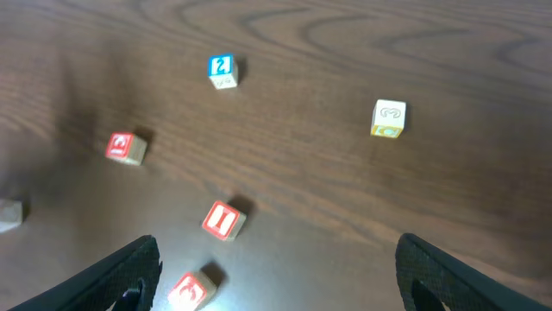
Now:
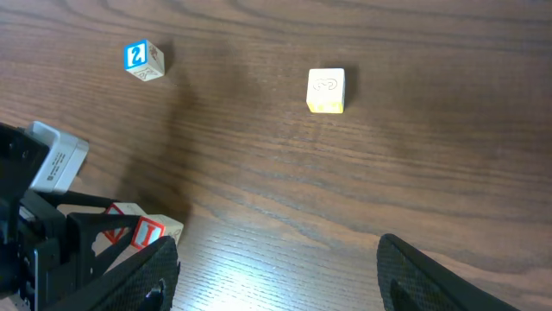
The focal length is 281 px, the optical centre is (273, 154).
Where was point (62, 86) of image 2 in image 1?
[132, 82]
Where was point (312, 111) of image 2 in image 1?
[372, 133]
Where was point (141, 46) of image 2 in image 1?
[226, 58]
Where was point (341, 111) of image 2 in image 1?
[396, 137]
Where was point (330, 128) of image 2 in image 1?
[386, 149]
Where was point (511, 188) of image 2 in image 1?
[530, 212]
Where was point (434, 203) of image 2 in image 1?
[470, 218]
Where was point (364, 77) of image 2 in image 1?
[415, 112]
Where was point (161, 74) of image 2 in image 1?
[235, 85]
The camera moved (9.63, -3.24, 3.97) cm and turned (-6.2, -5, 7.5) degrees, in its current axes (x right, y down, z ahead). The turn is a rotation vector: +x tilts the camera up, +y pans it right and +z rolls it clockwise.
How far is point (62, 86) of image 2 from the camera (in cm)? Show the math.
In image 1: (132, 82)
Lens distortion: small
With the camera's turn undone = (132, 82) rotated by (6.2, 5, -7.5) degrees = (148, 70)
Parallax in x = 148 - 62 = 86 px
Pixels from centre = 148 - 273 = -125 px
Depth = (focal length * move right - pixels from centre * move ahead) / parallax = (281 * 9.63 - (-125) * 3.97) / 86 = (2706.03 - (-496.25)) / 86 = 3202.28 / 86 = 37.2 cm
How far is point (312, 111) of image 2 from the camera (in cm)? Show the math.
In image 1: (372, 133)
Lens distortion: small
With the camera's turn undone = (372, 133) rotated by (6.2, 5, -7.5) degrees = (397, 86)
Parallax in x = 397 - 312 = 85 px
Pixels from centre = 397 - 273 = 124 px
Depth = (focal length * move right - pixels from centre * move ahead) / parallax = (281 * 9.63 - 124 * 3.97) / 85 = (2706.03 - 492.28) / 85 = 2213.75 / 85 = 26.0 cm
